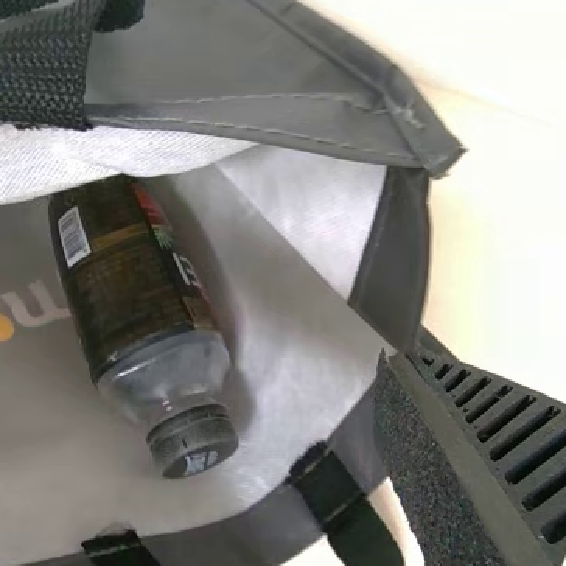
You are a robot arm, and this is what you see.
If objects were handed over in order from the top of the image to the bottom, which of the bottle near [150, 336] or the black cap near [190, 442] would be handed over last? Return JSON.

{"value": "the black cap"}

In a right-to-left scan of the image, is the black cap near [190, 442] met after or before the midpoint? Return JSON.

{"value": "after"}

